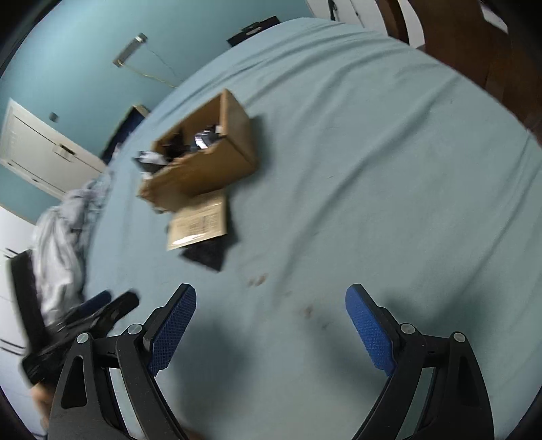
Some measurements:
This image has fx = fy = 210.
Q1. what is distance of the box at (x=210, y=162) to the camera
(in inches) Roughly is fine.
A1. Around 9 inches.

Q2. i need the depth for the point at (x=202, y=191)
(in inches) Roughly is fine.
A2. Its depth is about 11 inches.

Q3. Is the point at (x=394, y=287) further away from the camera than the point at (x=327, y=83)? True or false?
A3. False.

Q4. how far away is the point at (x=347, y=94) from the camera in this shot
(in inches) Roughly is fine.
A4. The point at (x=347, y=94) sits about 9 inches away.

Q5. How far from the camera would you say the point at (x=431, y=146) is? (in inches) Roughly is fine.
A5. The point at (x=431, y=146) sits about 6 inches away.

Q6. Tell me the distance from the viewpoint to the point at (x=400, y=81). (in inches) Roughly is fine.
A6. Maybe 8 inches.

